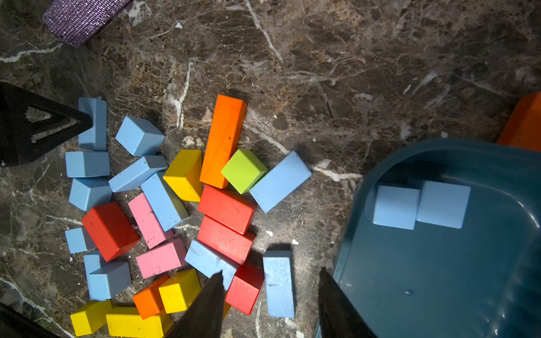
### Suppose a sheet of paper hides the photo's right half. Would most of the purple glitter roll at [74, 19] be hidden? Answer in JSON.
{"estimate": "no"}

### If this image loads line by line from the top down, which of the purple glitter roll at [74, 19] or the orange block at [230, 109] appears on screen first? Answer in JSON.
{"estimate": "the purple glitter roll"}

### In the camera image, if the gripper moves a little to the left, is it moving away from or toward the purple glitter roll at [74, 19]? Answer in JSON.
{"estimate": "toward"}

